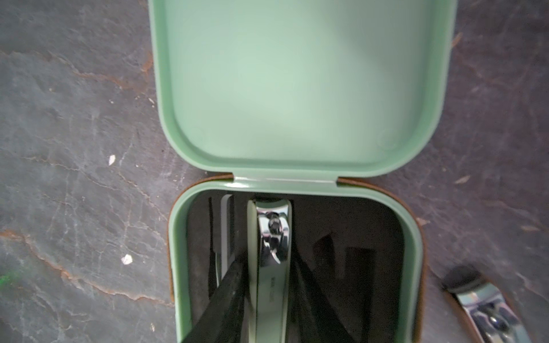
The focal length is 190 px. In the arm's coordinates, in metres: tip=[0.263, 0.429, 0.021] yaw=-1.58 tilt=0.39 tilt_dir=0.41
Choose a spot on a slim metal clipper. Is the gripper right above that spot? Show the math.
Slim metal clipper: pixel (272, 282)
Spot straight below the gripper: (271, 276)
Gap right in the picture ≈ 0.003 m
Gap up in the picture ≈ 0.005 m, ignoring height (the point only appears below the landing spot because of the viewpoint)
Picture right, in the arm's axes = (cos(yaw), sin(yaw)) = (cos(-1.58), sin(-1.58)) = (-0.009, -1.000)
Picture up, in the arm's axes = (-sin(yaw), cos(yaw)) = (1.000, -0.009)
Move = gap right × picture right + gap up × picture up = 0.003 × (-0.009, -1.000) + 0.005 × (1.000, -0.009) = (0.005, -0.003) m
Goal = tip + move = (0.263, 0.429) + (0.005, -0.003) = (0.268, 0.426) m
Length of the move = √(0.005² + (-0.003)²) = 0.006 m
Lined up (within 0.02 m)? 0.006 < 0.02, so yes
